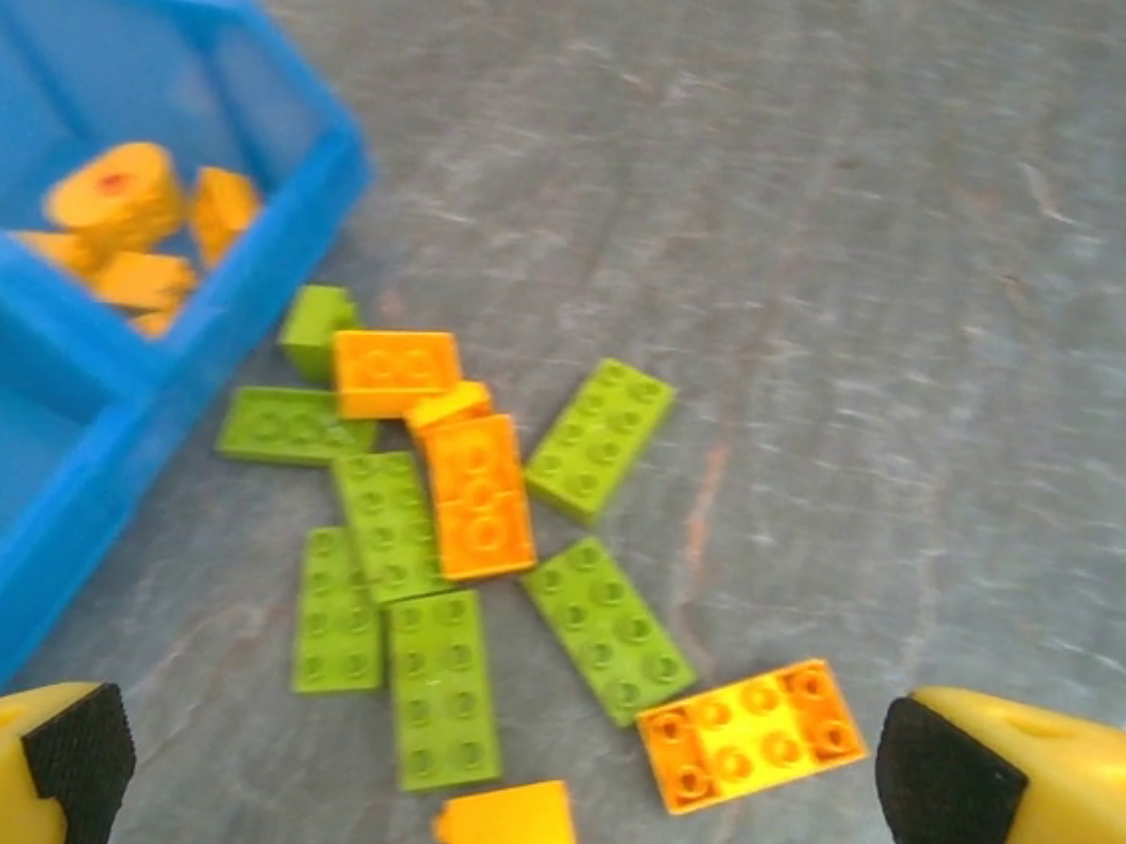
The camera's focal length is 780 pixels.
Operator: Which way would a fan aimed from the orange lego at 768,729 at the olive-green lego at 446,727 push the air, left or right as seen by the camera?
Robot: Left
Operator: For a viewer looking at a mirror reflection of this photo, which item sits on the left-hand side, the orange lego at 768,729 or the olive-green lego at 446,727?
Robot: The orange lego
